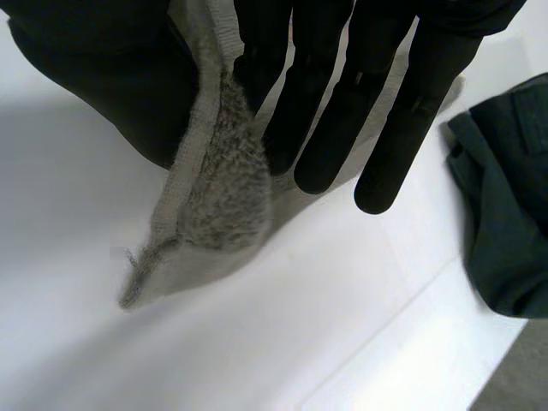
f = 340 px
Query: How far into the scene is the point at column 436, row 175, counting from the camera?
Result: 31.2 centimeters
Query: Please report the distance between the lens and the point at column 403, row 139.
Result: 12.1 centimeters
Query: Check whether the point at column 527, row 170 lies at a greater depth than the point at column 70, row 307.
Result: yes
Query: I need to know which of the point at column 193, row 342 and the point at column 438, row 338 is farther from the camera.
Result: the point at column 438, row 338
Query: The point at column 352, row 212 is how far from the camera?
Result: 25.3 centimeters
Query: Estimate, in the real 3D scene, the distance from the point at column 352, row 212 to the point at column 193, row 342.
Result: 14.3 centimeters
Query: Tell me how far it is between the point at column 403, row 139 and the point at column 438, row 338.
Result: 24.3 centimeters
